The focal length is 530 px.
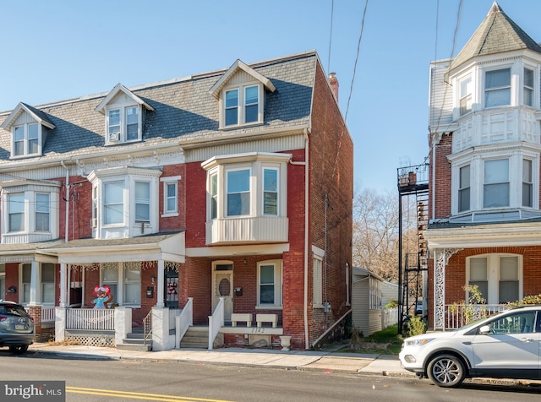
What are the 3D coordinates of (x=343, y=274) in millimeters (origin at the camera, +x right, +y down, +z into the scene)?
(3426, 3426, 24891)

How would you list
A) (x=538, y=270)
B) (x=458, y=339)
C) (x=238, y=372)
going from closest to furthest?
(x=458, y=339), (x=238, y=372), (x=538, y=270)

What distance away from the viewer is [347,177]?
86.9ft

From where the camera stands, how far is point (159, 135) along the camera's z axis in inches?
828

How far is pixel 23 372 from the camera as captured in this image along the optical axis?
39.7 ft

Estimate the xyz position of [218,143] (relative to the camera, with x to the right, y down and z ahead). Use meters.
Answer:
(-1.92, -2.10, 19.59)

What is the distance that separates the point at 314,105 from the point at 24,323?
1229 cm

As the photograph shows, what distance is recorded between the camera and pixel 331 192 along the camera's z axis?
21891mm

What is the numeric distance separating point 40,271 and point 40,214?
2.44 m

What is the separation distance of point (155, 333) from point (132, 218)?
462 centimetres

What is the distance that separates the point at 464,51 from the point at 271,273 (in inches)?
419

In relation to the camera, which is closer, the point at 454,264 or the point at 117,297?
the point at 454,264

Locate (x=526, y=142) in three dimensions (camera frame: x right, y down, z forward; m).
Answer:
(8.15, -1.87, 16.92)

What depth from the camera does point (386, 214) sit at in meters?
54.9

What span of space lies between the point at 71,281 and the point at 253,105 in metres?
10.7

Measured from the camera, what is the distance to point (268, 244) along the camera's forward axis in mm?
18500

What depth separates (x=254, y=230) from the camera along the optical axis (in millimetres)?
18016

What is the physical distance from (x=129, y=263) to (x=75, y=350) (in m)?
4.28

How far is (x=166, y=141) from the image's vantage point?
20578 mm

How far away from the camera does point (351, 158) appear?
27.6 meters

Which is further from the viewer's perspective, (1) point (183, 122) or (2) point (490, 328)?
(1) point (183, 122)

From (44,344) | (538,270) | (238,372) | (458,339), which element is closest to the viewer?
(458,339)

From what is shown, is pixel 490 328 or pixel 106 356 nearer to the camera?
pixel 490 328
